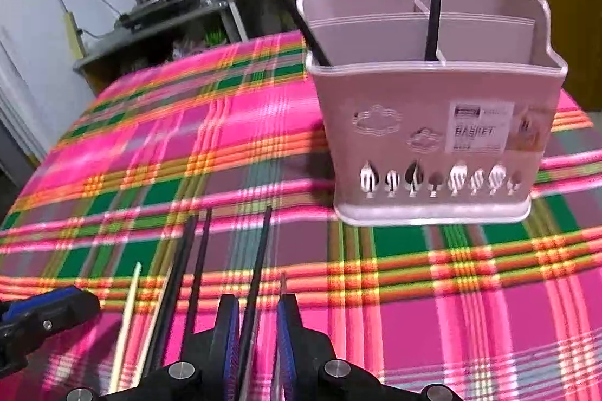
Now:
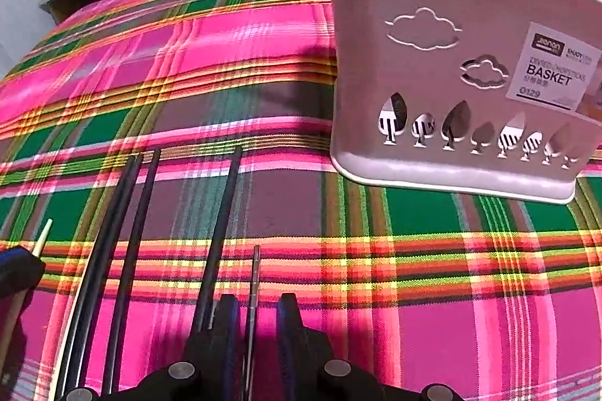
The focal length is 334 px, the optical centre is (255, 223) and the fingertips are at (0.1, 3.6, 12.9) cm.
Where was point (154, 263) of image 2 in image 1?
[213, 288]
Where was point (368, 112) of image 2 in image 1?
[352, 177]
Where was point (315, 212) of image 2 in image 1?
[322, 247]
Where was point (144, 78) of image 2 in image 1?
[191, 151]
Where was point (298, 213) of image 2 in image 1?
[311, 248]
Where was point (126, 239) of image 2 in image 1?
[191, 274]
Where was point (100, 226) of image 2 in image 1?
[170, 266]
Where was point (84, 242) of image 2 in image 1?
[157, 277]
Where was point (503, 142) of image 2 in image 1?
[453, 182]
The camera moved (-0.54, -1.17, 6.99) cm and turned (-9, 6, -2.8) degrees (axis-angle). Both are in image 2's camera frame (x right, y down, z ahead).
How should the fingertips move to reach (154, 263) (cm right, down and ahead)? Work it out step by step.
Same point in image 1: (213, 288)
Lens distortion: small
Corrected for the turn = (213, 288) rotated by (9, -6, 2.8) degrees = (176, 232)
Disparity in y = 232 - 263 = -31 px
Pixels from centre = 232 - 223 = 9 px
Depth = (focal length * move down - pixels from centre * move ahead) / disparity = (334 * (-1.17) - 9 * 6.99) / (-31) = (-390.78 - 62.91) / (-31) = -453.69 / (-31) = 14.6 cm
Right of the camera ≈ -4.6 cm
Down from the camera ≈ 1.8 cm
Offset = (right, down, depth) - fingertips = (-4.6, 1.8, 14.6) - (0.1, 3.6, 12.9) = (-4.7, -1.8, 1.7) cm
Between the fingers? no
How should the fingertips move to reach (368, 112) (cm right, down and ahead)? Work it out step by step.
Same point in image 1: (352, 177)
Lens distortion: large, but it mostly cancels out here
Corrected for the turn = (352, 177) rotated by (9, -6, 2.8) degrees = (321, 128)
Disparity in x = 321 - 368 = -47 px
Pixels from centre = 321 - 255 = 66 px
Depth = (focal length * move right - pixels from centre * move ahead) / disparity = (334 * (-0.54) - 66 * 6.99) / (-47) = (-180.36 - 461.34) / (-47) = -641.7 / (-47) = 13.7 cm
Right of the camera ≈ 5.0 cm
Down from the camera ≈ -4.9 cm
Offset = (right, down, depth) - fingertips = (5.0, -4.9, 13.7) - (0.1, 3.6, 12.9) = (4.9, -8.5, 0.8) cm
Between the fingers? no
